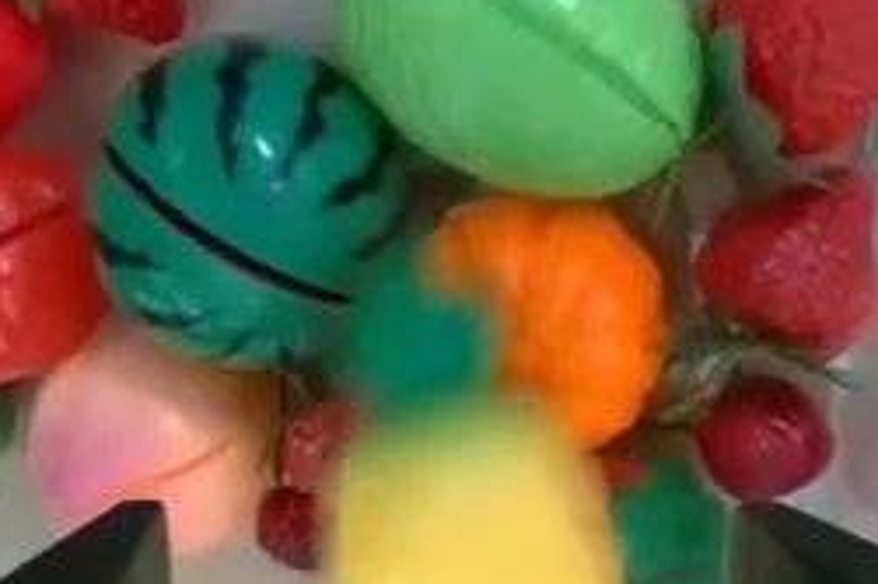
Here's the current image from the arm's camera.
Input: Before I pick it up, is the red strawberry at x=785, y=257 wider than 5 cm? (Y/N)
Output: N
